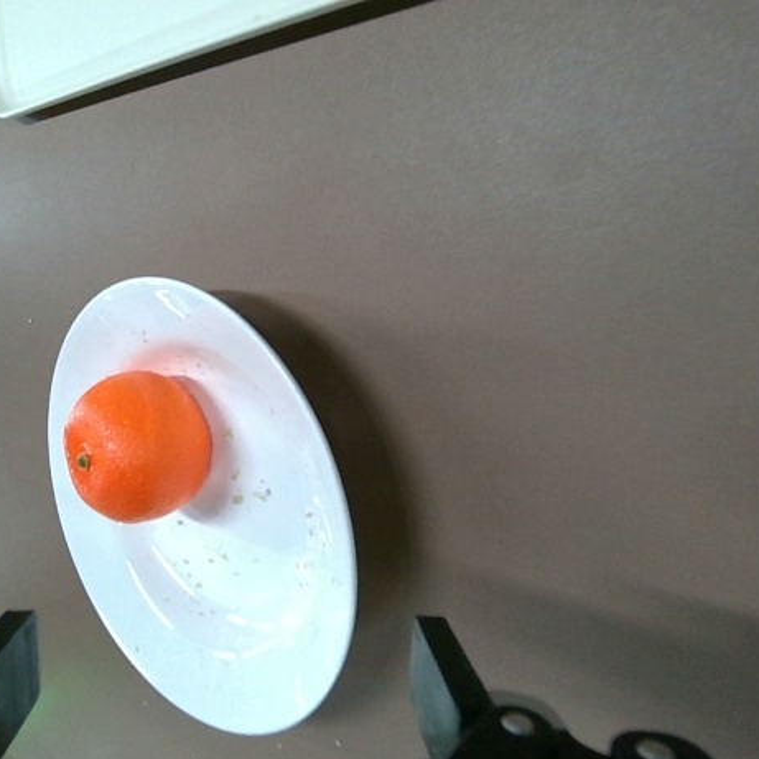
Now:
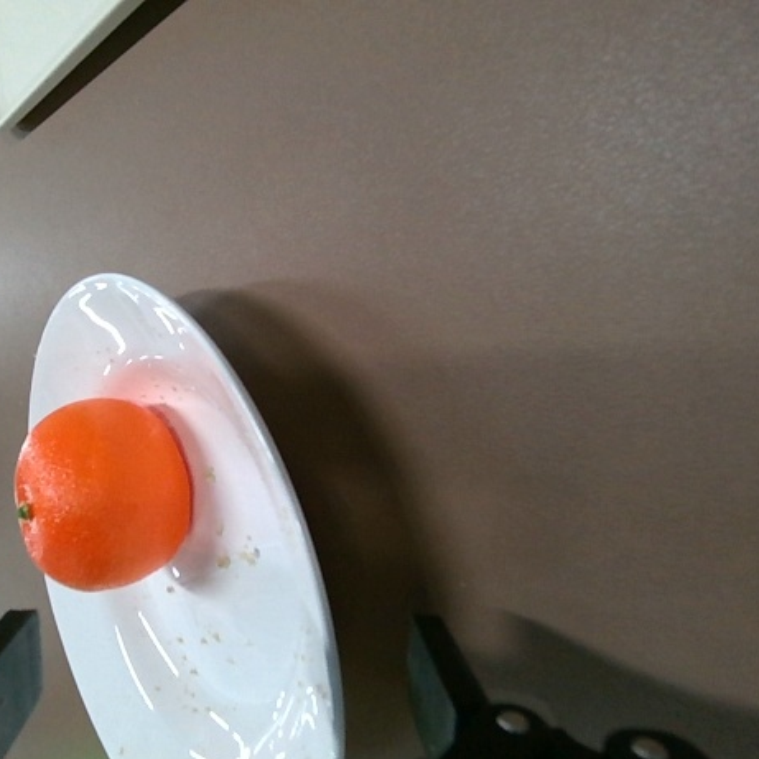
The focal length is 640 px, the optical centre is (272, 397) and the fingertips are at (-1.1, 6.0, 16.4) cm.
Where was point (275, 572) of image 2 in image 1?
[285, 505]
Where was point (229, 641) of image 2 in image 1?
[236, 559]
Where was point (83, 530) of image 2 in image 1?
[139, 476]
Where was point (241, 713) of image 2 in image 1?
[243, 613]
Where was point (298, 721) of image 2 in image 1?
[301, 614]
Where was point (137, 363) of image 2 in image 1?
[168, 343]
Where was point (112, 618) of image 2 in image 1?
[123, 547]
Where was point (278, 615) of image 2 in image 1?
[285, 537]
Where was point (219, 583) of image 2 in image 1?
[230, 515]
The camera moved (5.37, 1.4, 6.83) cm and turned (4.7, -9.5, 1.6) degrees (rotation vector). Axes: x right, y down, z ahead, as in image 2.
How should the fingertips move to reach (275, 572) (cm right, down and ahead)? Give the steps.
In image 1: (285, 505)
Lens distortion: small
Without the rotation = (285, 505) rotated by (-4.7, 9.5, -1.6) degrees = (398, 561)
Disparity in x = 398 - 275 = 123 px
Pixels from centre = 398 - 272 = 126 px
Depth = (focal length * move right - pixels from centre * move ahead) / disparity = (640 * 5.37 - 126 * 6.83) / 123 = (3436.8 - 860.58) / 123 = 2576.22 / 123 = 20.9 cm
Right of the camera = (x - centre x) * depth / focal length = (275 - 272) * 20.9 / 640 = 0.1 cm
Down from the camera = (y - centre y) * depth / focal length = (572 - 397) * 20.9 / 640 = 5.7 cm
Offset = (right, down, depth) - fingertips = (0.1, 5.7, 20.9) - (-1.1, 6.0, 16.4) = (1.2, -0.3, 4.5) cm
Between the fingers? no
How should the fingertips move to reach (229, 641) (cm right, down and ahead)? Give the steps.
In image 1: (236, 559)
Lens distortion: small
Without the rotation = (236, 559) rotated by (-4.7, 9.5, -1.6) degrees = (348, 617)
Disparity in x = 348 - 229 = 119 px
Pixels from centre = 348 - 272 = 76 px
Depth = (focal length * move right - pixels from centre * move ahead) / disparity = (640 * 5.37 - 76 * 6.83) / 119 = (3436.8 - 519.08) / 119 = 2917.72 / 119 = 24.5 cm
Right of the camera = (x - centre x) * depth / focal length = (229 - 272) * 24.5 / 640 = -1.6 cm
Down from the camera = (y - centre y) * depth / focal length = (641 - 397) * 24.5 / 640 = 9.3 cm
Offset = (right, down, depth) - fingertips = (-1.6, 9.3, 24.5) - (-1.1, 6.0, 16.4) = (-0.5, 3.3, 8.1) cm
Between the fingers? no
